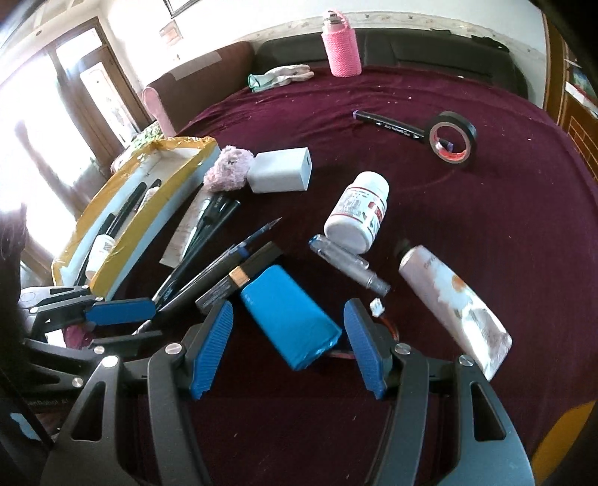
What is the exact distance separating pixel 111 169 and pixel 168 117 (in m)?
1.664

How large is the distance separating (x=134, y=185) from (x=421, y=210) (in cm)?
43.5

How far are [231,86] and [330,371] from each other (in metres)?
1.783

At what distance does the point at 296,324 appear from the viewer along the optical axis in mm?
129

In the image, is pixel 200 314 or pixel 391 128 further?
pixel 391 128

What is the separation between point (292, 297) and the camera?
0.461 feet

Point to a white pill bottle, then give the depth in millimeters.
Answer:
(358,211), 146 millimeters

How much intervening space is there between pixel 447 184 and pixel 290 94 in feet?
1.266

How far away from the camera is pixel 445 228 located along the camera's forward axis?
0.504ft

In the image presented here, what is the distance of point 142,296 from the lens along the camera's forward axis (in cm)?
19.3

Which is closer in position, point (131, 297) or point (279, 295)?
point (279, 295)

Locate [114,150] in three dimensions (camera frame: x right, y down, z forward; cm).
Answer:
(-231.2, -127.2, 224.1)

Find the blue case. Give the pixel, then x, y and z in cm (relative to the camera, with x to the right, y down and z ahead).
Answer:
[287, 321], at (0.0, 4.5, 13.2)

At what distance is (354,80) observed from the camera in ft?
1.328

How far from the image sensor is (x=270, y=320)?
136mm

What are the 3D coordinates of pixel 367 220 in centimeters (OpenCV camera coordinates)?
(5.2, -1.6, 14.3)

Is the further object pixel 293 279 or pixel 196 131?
pixel 196 131

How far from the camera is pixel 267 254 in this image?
0.165m

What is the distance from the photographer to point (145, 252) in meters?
0.230
